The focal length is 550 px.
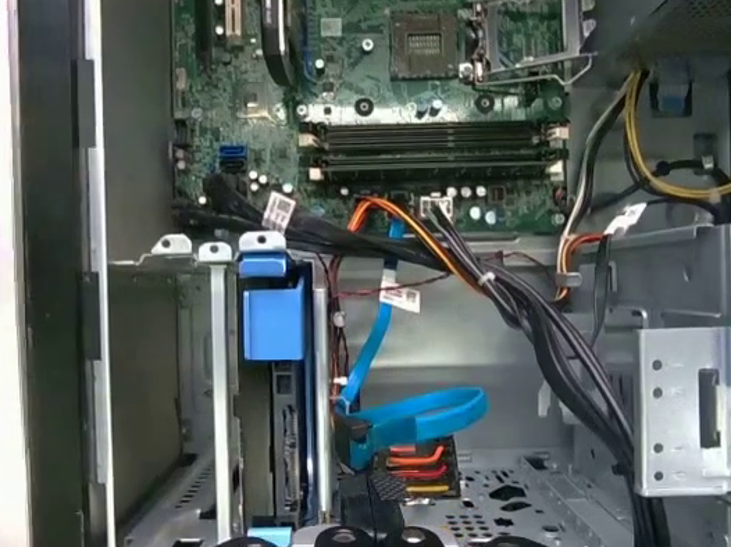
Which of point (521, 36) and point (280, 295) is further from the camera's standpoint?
point (521, 36)

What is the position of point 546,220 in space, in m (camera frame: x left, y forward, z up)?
(-0.112, 0.348, 0.033)

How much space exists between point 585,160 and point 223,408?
0.864 ft

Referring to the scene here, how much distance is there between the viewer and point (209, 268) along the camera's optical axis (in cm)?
21.9

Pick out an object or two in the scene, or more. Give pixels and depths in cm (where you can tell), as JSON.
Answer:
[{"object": "blue data cable", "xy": [406, 414]}, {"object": "orange-and-red power leads", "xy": [413, 467], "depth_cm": 20.2}]

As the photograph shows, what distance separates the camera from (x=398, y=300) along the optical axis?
0.30 metres

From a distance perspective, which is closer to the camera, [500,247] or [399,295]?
[399,295]

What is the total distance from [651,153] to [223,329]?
29.8cm

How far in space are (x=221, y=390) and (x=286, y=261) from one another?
0.179ft

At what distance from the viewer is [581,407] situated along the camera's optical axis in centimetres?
23.8

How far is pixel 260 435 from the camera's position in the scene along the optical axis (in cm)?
20.8

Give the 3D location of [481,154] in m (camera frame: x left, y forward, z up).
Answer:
(-0.070, 0.340, 0.072)

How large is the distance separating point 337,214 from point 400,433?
192mm

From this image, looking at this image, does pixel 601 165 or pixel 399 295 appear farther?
pixel 601 165

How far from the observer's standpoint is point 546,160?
1.089ft

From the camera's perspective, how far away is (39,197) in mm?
184

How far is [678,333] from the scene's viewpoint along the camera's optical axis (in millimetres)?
201

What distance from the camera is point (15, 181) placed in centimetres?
35.9
